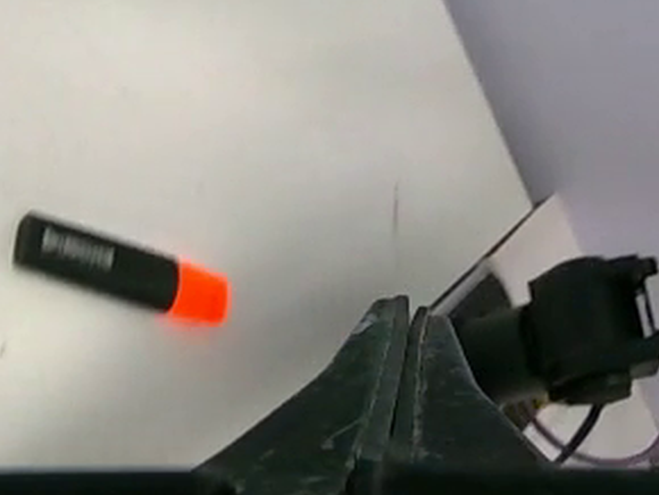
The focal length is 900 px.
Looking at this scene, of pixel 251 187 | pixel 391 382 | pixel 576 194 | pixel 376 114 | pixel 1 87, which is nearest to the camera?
pixel 391 382

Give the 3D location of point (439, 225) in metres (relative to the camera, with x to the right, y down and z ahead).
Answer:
(0.084, -0.016, 0.664)

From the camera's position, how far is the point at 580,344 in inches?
20.60

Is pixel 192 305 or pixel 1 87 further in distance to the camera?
pixel 192 305

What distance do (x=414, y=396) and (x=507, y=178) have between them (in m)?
0.708

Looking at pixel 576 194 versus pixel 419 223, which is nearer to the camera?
pixel 419 223

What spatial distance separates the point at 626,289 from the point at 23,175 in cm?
33.5

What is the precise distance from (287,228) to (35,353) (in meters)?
0.183

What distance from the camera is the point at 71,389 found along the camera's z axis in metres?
0.383

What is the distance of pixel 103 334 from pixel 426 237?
0.969ft

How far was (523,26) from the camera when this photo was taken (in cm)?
80.3

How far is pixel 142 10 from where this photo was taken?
1.588 feet

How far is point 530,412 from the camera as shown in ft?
2.115

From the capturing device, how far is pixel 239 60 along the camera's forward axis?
53.6cm

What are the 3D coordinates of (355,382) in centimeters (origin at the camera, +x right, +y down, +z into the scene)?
(0.3, 1.6, 10.6)

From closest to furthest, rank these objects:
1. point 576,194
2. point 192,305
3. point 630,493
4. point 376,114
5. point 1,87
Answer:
point 630,493 → point 1,87 → point 192,305 → point 376,114 → point 576,194

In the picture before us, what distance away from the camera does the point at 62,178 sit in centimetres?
41.2

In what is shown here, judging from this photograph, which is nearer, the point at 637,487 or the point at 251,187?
the point at 637,487

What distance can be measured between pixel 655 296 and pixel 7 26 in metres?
0.372

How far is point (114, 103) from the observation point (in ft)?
1.472

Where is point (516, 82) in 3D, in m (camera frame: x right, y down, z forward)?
(0.177, -0.155, 0.823)

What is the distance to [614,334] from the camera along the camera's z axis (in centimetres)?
51.4

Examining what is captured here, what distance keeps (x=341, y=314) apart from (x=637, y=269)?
0.588ft
